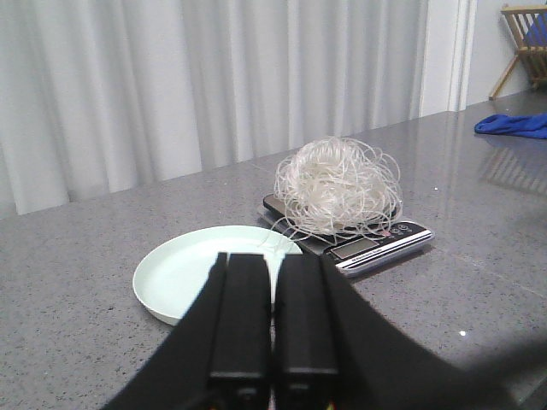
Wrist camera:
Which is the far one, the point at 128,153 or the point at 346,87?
Ranking the point at 128,153 and the point at 346,87 by depth, the farther comes out as the point at 346,87.

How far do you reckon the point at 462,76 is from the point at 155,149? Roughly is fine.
The actual distance between the point at 462,76 and the point at 155,149 is close to 879 millimetres.

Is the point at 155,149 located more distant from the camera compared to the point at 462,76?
No.

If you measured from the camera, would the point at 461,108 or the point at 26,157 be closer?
Between the point at 26,157 and the point at 461,108, the nearer to the camera turns out to be the point at 26,157.

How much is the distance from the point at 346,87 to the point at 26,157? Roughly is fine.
A straight line from the point at 346,87 to the point at 26,157 would be 682 millimetres long.

